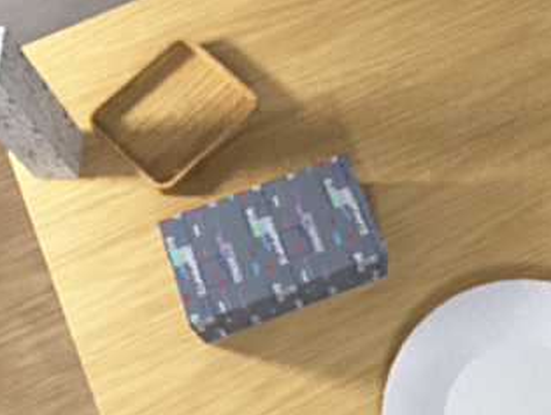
the box seen at (13,101) camera range:
27 inches.
farther from viewpoint the spot at (418,342) vs the tray seen at (174,115):
The tray seen at (174,115).
the spot at (190,173) depth (from camera):
32 inches.
distance from camera to the spot at (272,136):
32 inches.
